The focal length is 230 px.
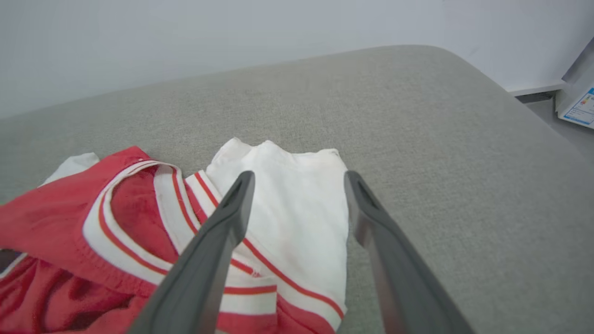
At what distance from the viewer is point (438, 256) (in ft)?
0.514

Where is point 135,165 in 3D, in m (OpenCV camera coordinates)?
(-0.134, 0.001, 0.187)

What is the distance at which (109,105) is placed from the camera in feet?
1.080

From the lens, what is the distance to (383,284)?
65mm

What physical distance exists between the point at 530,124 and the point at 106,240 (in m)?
0.379

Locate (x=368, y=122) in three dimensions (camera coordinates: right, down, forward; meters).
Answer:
(0.077, -0.045, 0.243)

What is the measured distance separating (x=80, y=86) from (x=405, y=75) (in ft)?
2.213

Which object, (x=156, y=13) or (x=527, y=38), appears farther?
(x=527, y=38)

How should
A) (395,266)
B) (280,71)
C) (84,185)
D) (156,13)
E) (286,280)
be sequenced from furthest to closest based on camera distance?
(156,13)
(280,71)
(84,185)
(286,280)
(395,266)

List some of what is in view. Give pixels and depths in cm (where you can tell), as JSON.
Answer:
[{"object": "white box", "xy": [577, 104]}, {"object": "white sleeve", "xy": [297, 203], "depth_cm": 18.5}]

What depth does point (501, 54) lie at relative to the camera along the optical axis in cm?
56.5

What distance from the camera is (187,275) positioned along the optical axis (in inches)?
2.40

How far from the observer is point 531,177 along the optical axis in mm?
185

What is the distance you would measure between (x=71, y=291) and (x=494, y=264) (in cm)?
26.6

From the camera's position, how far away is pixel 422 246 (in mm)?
162

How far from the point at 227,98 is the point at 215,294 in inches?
10.77

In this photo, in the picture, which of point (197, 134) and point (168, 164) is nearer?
point (168, 164)

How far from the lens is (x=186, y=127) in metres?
0.264
